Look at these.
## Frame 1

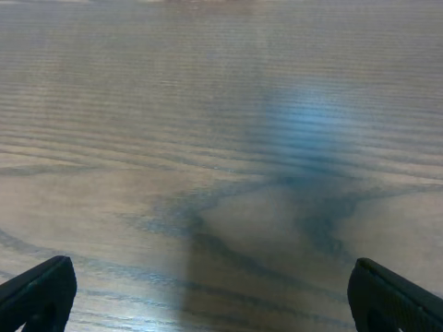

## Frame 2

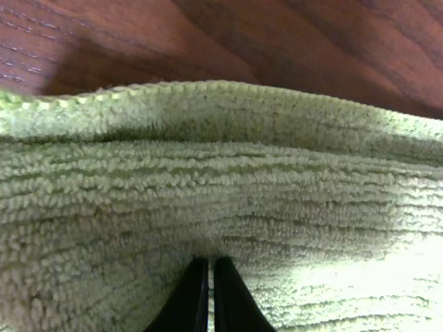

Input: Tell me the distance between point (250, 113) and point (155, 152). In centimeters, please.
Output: About 2.9 centimetres apart.
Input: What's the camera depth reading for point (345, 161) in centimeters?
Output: 9.7 centimetres from the camera.
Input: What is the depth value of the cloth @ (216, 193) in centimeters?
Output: Estimated at 8.1 centimetres.
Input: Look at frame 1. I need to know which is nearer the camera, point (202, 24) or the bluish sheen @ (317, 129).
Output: The nearer one is the bluish sheen @ (317, 129).
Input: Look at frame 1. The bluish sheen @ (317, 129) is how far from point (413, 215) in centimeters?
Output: About 8.3 centimetres apart.
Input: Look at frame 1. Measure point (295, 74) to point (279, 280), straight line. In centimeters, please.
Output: About 15.9 centimetres.
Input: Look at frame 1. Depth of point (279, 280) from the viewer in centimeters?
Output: Approximately 18.2 centimetres.
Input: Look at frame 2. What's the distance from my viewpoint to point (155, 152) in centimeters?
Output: Approximately 7.6 centimetres.
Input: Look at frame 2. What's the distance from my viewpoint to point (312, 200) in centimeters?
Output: Around 9.3 centimetres.
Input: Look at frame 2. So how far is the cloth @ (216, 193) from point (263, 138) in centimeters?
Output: About 2.2 centimetres, straight-line.
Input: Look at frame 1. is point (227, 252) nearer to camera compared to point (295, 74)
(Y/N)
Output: Y
